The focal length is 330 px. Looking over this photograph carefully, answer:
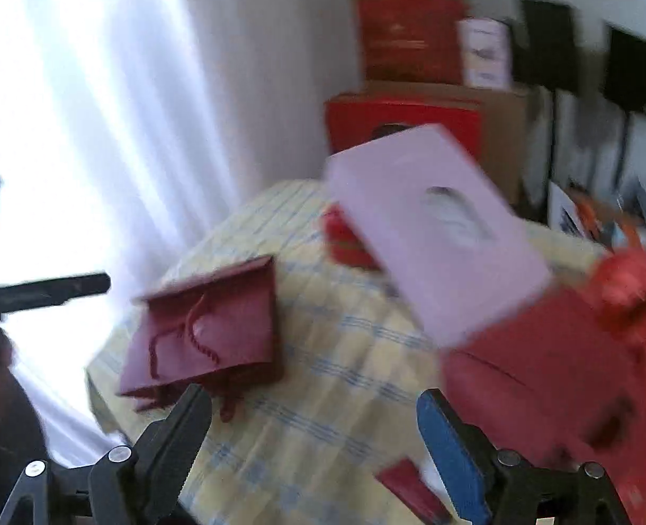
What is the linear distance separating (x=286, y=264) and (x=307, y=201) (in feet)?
0.441

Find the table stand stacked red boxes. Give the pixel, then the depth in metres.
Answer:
[407,39], 0.563 metres

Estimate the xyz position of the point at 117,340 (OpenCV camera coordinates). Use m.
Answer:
(-0.228, 0.080, 0.301)

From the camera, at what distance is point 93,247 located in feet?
1.486

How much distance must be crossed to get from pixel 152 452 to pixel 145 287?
1.876 ft

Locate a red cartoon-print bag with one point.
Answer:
(641, 426)

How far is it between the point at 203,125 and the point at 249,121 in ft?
0.237

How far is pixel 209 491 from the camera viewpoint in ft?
0.530

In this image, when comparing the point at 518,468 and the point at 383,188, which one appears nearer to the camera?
the point at 518,468

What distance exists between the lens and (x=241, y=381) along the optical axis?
0.736 feet

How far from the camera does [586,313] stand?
14.7cm

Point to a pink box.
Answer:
(433, 230)

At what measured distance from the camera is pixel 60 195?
0.374 metres

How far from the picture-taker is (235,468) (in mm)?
175

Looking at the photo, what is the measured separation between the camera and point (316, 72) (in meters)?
0.519

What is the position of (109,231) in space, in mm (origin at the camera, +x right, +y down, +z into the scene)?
(-358, -63, 463)

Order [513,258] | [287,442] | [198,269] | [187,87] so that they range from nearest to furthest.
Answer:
[287,442], [513,258], [198,269], [187,87]

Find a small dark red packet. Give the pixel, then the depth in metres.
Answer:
[416,491], 0.143 metres

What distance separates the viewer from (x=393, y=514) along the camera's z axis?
140 mm

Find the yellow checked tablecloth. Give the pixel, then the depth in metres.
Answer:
(312, 426), 0.194 metres

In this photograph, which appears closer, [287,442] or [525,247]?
[287,442]

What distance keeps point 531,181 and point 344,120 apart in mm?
661

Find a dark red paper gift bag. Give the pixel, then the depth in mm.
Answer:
[211,331], 239 mm
